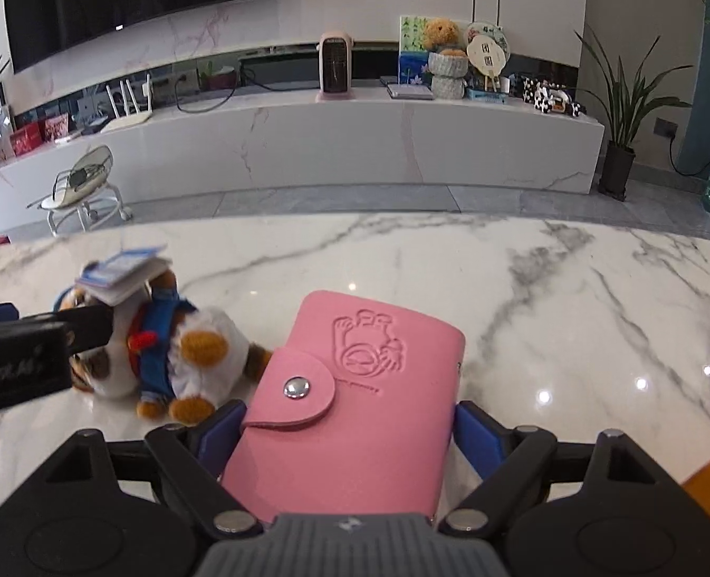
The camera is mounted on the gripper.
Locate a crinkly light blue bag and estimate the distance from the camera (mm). not visible
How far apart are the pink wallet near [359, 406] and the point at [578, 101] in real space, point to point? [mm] around 1761 millimetres
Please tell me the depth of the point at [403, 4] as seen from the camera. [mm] around 1145 millimetres
